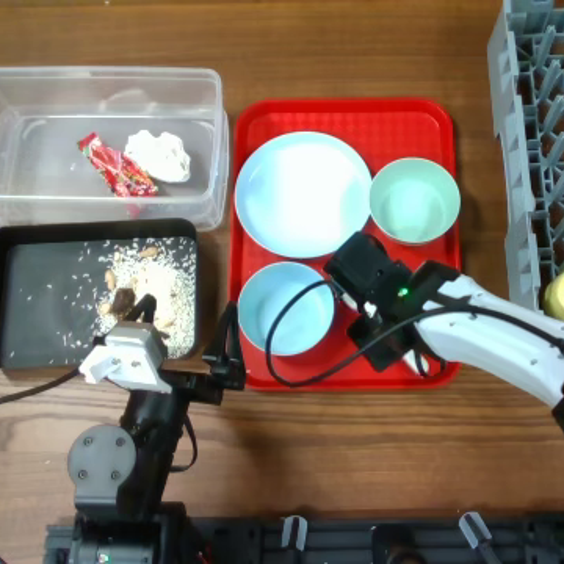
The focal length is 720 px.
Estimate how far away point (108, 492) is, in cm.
57.6
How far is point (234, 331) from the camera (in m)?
0.73
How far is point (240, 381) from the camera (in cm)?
71.4
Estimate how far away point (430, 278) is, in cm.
64.0
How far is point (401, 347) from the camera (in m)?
0.64
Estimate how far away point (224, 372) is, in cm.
68.9
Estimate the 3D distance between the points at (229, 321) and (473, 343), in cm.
26.8
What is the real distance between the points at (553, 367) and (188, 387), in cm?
34.8
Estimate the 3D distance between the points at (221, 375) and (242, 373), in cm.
3.3
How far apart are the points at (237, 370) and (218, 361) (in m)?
0.04
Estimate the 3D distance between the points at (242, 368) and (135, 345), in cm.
12.6
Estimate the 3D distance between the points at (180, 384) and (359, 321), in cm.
22.3
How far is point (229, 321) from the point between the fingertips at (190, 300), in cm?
6.0
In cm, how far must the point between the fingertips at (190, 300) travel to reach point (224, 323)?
6.4
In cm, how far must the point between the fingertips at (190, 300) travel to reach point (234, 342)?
6.8
